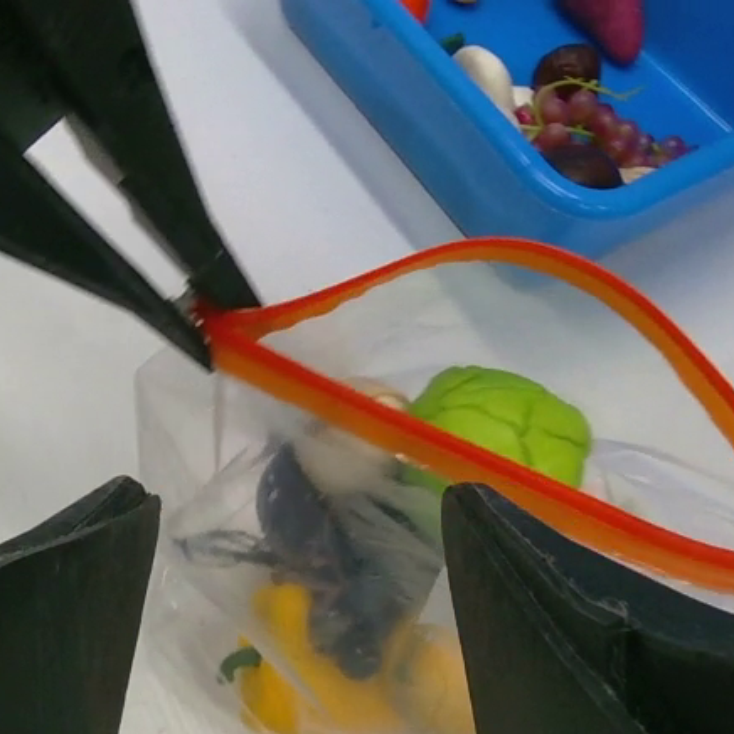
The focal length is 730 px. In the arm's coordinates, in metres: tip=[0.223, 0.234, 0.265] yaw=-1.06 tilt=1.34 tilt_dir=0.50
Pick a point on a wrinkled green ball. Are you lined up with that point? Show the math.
Wrinkled green ball: at (480, 403)
Going straight down, the gripper lands at: (283, 658)
Offset right in the image ≈ 0.062 m
Offset up in the image ≈ 0.058 m
Image right, in the arm's axes = (cos(yaw), sin(yaw)) = (cos(-1.06), sin(-1.06)) = (0.489, -0.872)
Image up, in the arm's axes = (-sin(yaw), cos(yaw)) = (0.872, 0.489)
Move = offset right * image right + offset up * image up = 0.062 * (0.489, -0.872) + 0.058 * (0.872, 0.489) = (0.081, -0.026) m
New position = tip + move = (0.223, 0.234) + (0.081, -0.026) = (0.304, 0.208) m
Length of the move = sqrt(0.081^2 + (-0.026)^2) = 0.085 m
Lined up (within 0.02 m)? 0.085 >= 0.02, so no
